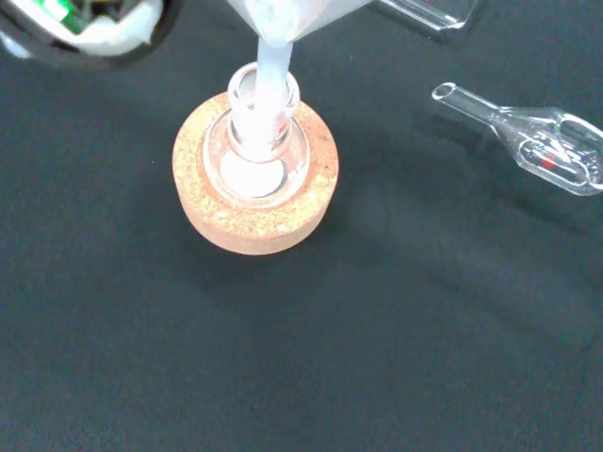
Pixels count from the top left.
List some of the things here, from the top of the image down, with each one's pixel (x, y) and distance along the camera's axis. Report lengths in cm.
clear glass flask: [562, 149]; 31.1 cm
clear glass container: [252, 162]; 25.7 cm
round cork stand: [229, 226]; 26.5 cm

